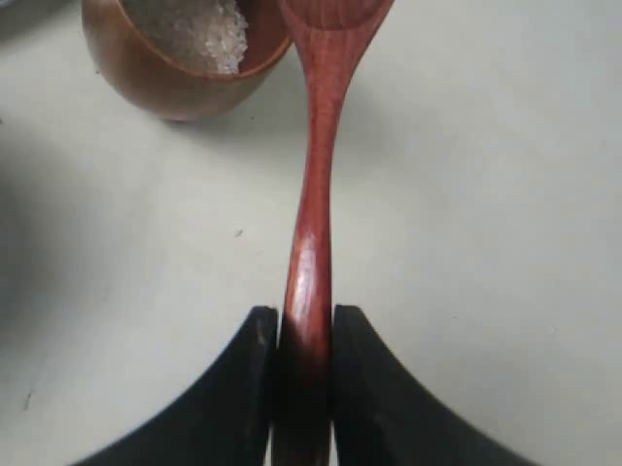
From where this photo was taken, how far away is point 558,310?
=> 36.3 centimetres.
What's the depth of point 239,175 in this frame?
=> 24.8 centimetres.
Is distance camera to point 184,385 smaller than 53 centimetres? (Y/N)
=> Y.
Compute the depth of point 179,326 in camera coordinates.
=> 23.4 centimetres.
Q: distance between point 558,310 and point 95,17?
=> 35.5 centimetres.
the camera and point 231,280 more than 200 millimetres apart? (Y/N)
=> Y.
